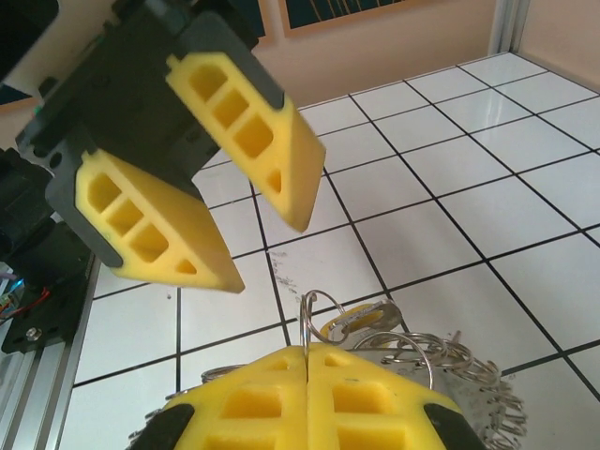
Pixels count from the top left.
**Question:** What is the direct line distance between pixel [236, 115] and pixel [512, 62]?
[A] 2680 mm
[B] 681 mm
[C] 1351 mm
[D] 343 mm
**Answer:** B

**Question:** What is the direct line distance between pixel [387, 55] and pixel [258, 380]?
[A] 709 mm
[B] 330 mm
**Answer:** A

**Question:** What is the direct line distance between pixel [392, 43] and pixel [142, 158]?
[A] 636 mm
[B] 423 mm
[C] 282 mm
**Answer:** A

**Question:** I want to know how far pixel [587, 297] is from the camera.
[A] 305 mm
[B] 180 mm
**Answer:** A

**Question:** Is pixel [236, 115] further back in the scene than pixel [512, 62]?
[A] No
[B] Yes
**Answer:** A

